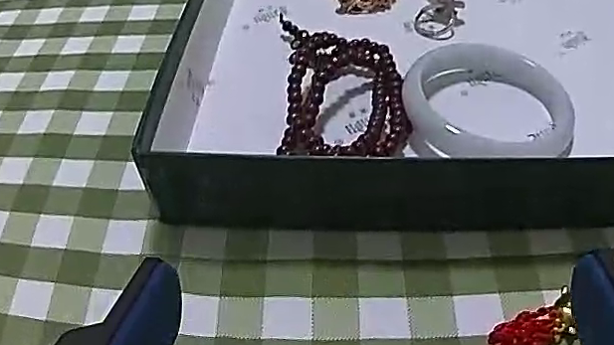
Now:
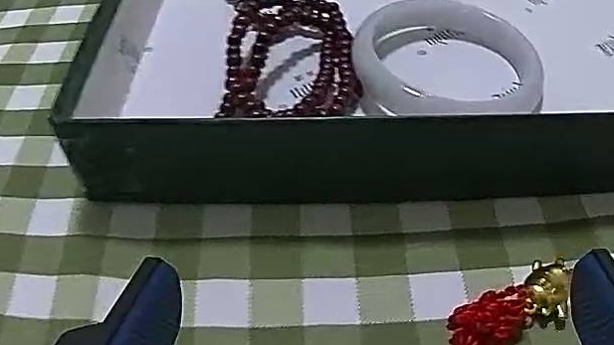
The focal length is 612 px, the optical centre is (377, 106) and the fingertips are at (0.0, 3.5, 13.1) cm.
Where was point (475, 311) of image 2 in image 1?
[512, 328]
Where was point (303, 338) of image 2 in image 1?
out of view
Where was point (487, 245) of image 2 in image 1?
[521, 271]
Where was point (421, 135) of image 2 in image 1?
[464, 173]
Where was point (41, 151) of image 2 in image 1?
[112, 175]
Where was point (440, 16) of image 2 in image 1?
[480, 59]
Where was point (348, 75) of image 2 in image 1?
[399, 114]
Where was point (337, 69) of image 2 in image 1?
[389, 108]
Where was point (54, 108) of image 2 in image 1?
[133, 139]
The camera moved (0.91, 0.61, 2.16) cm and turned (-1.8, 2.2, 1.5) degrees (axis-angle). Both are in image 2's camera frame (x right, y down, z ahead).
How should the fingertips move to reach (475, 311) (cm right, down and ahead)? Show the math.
Match in image 1: (512, 328)
Lens distortion: too large to triangulate
Estimated depth ≈ 13.9 cm
Right of the camera ≈ 2.3 cm
Down from the camera ≈ 4.9 cm
Offset = (right, down, depth) - fingertips = (2.3, 4.9, 13.9) - (0.0, 3.5, 13.1) = (2.3, 1.4, 0.8) cm
Between the fingers? maybe
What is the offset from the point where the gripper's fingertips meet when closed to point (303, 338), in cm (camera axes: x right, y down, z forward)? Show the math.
Match in image 1: out of view, so can't triangulate
Estimated depth ≈ 14.6 cm
Right of the camera ≈ -1.9 cm
Down from the camera ≈ 5.9 cm
Offset = (right, down, depth) - fingertips = (-1.9, 5.9, 14.6) - (0.0, 3.5, 13.1) = (-1.9, 2.4, 1.5) cm
Between the fingers? no
